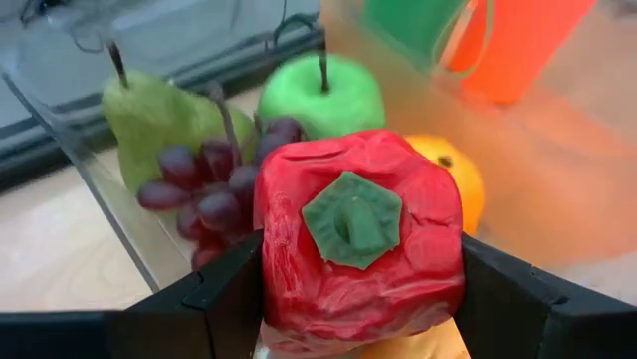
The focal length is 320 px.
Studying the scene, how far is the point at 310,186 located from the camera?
0.290 ft

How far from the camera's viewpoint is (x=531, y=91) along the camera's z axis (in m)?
0.298

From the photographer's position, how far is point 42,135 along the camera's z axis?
21.7 cm

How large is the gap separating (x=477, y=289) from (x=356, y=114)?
105 mm

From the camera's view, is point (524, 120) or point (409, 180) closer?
point (409, 180)

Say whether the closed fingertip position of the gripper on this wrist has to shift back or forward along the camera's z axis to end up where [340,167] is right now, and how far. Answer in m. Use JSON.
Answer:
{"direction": "back", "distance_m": 0.020}

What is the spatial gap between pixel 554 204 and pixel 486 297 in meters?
0.209

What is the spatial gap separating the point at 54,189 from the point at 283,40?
0.206 m

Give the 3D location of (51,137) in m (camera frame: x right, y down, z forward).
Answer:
(-0.183, -0.031, 0.217)

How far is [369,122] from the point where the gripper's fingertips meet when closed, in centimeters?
7.7

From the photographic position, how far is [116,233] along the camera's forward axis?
20.2 centimetres

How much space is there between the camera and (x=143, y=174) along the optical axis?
164 millimetres

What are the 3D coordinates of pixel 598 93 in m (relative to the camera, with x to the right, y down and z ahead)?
(0.263, -0.085, 0.303)

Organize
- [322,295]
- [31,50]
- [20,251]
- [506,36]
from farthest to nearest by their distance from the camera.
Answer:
[31,50] > [506,36] > [20,251] > [322,295]

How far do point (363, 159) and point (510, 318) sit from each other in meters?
0.051

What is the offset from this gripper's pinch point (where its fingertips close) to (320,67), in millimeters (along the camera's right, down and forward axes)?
(-10, -80, 62)

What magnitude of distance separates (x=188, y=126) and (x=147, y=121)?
0.019 meters

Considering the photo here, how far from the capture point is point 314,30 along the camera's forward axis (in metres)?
0.279

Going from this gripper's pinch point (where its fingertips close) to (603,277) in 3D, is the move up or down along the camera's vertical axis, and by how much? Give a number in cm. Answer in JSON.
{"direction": "down", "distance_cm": 4.3}

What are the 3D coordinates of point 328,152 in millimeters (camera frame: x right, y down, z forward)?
(2, -9, 93)

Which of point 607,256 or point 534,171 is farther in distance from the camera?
point 534,171

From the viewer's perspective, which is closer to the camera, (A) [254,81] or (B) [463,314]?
(B) [463,314]

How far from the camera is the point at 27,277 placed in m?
0.187

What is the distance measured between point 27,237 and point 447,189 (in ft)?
0.805

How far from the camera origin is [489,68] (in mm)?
272

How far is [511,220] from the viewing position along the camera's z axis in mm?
226

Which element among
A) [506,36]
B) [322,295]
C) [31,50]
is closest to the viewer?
[322,295]
